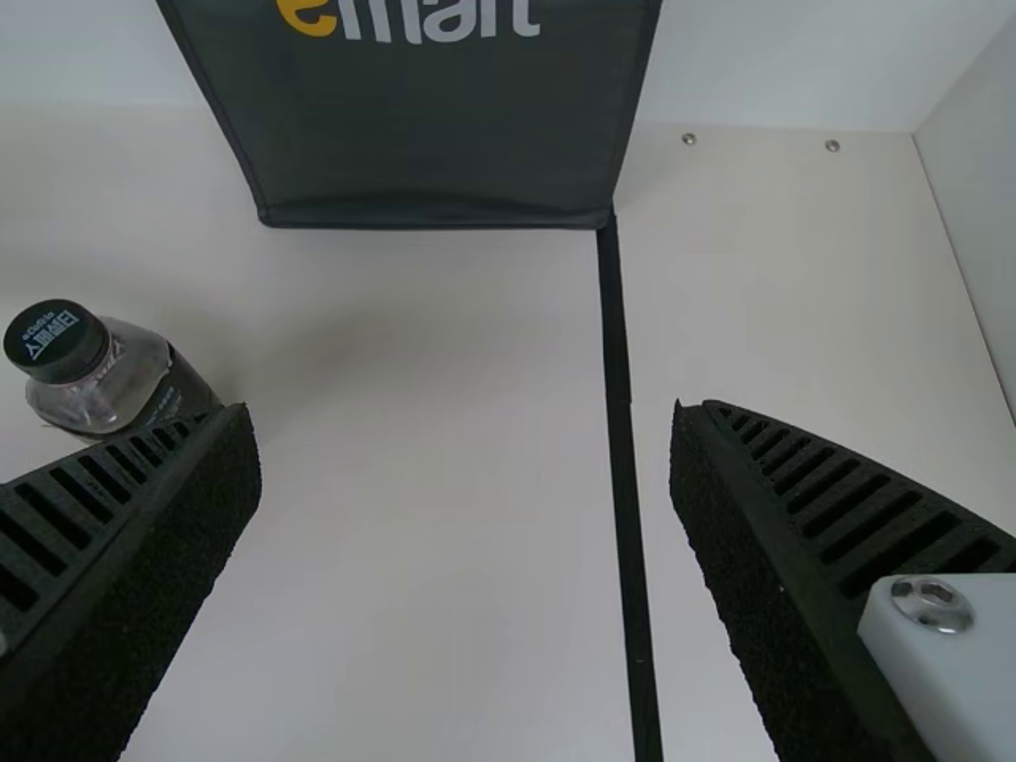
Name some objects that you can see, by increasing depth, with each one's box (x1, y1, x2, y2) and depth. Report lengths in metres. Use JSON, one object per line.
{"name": "plastic bottle", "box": [3, 300, 219, 440], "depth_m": 0.306}
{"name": "dark gray shopping bag", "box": [159, 0, 659, 229], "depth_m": 0.415}

